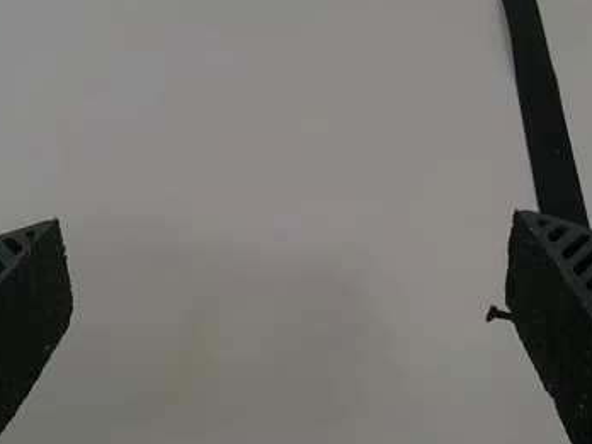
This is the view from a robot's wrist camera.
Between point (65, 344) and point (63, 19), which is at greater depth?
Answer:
Point (63, 19)
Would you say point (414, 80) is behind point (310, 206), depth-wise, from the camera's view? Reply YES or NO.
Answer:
YES
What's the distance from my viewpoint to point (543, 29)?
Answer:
42.8 cm
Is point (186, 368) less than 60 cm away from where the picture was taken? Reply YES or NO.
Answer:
YES
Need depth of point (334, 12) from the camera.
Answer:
44.4 cm
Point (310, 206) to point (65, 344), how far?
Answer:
13.4 cm
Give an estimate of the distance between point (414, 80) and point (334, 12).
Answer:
8.2 cm
